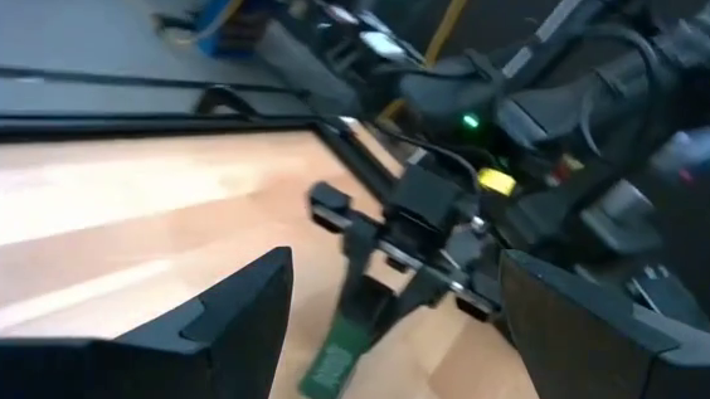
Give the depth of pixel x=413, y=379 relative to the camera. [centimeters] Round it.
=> I'd estimate 43 cm.
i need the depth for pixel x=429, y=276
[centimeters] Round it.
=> 32 cm or so.
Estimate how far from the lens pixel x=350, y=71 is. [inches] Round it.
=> That's 113 in.
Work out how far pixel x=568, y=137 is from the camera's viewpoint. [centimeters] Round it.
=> Estimated at 38 cm.
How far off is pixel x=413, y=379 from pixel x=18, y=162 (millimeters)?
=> It's about 415 mm.
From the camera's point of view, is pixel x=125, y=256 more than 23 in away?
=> no
